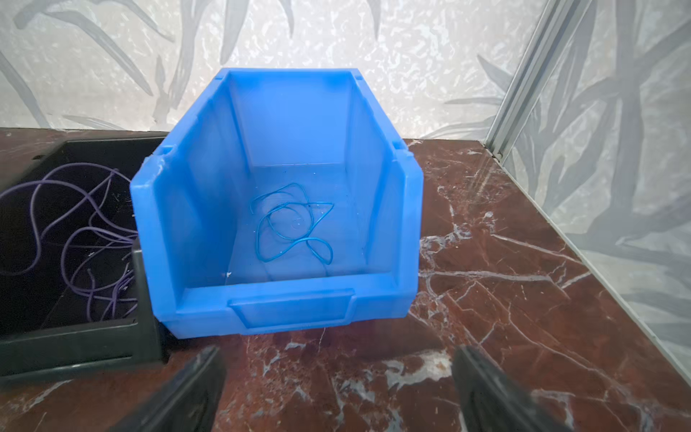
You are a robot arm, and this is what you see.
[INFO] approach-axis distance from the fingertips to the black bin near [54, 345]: 2.8 cm.
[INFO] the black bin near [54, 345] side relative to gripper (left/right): Left.
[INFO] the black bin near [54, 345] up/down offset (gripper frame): Down 3.3 cm.
